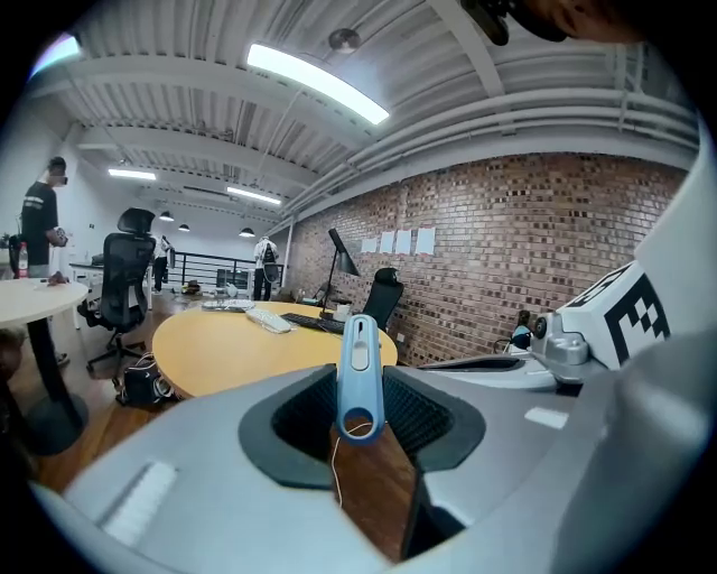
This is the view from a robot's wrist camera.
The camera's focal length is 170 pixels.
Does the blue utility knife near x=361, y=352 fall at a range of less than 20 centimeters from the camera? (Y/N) Y
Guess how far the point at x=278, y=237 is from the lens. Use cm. 538.0 centimeters
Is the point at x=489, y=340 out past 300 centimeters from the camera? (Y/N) N
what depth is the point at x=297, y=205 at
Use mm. 4138 millimeters
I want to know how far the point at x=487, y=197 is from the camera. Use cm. 127.8 centimeters
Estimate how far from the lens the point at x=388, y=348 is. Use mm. 675 millimeters
